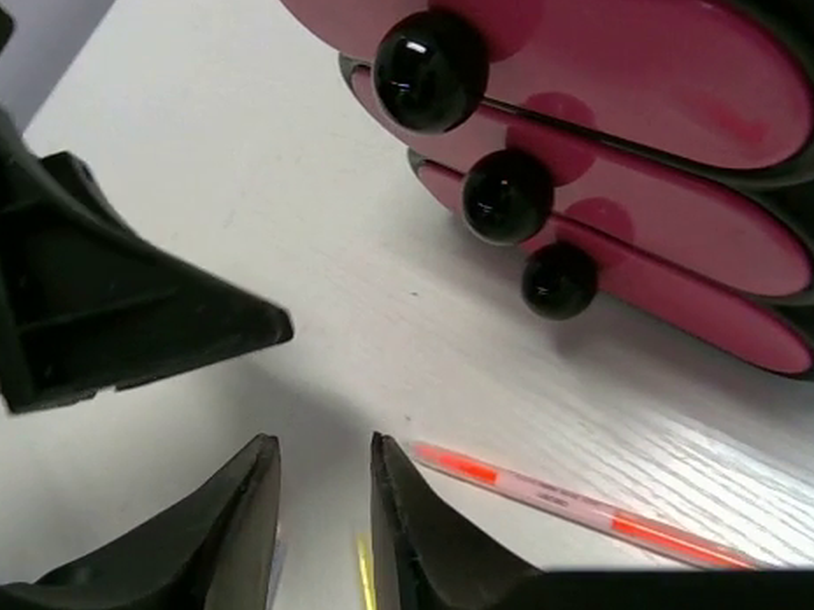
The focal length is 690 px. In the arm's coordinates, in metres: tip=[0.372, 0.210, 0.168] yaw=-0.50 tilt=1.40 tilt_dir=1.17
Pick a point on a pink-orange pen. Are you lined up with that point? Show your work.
Pink-orange pen: pixel (583, 505)
Spot straight below the gripper: (540, 578)
Error right in the picture ~ 0.022 m
Error up in the picture ~ 0.025 m
Picture right, in the arm's axes = (cos(yaw), sin(yaw)) = (cos(-0.50), sin(-0.50)) = (0.878, -0.479)
Picture up, in the arm's axes = (-sin(yaw), cos(yaw)) = (0.479, 0.878)
Move = error right * picture right + error up * picture up = 0.022 * (0.878, -0.479) + 0.025 * (0.479, 0.878) = (0.031, 0.011) m
New position = tip + move = (0.372, 0.210) + (0.031, 0.011) = (0.403, 0.221) m
Length of the move = sqrt(0.031**2 + 0.011**2) = 0.033 m
Lined up (within 0.02 m)? 0.033 >= 0.02, so no
